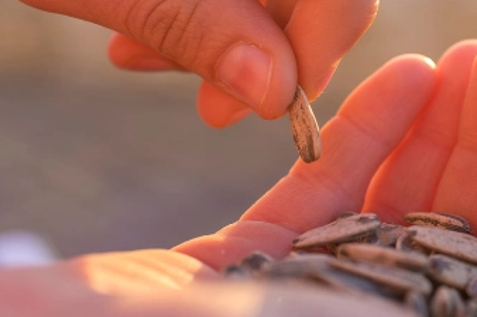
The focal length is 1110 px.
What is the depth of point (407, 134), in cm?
31.6
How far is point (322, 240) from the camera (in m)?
0.267
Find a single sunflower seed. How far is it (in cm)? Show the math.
Position in the image: (387, 276)
Edges: (333, 264), (431, 288)
Size in pixels = √((431 - 333)² + (288 - 264)²) = 101 px
Physical size ≈ 2.2 cm
Distance = focal length · physical size / size in pixels = 1110 · 2.2 / 101 = 24.2 cm
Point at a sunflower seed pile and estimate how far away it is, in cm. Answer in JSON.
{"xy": [402, 268], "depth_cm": 25.3}
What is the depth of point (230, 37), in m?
0.263
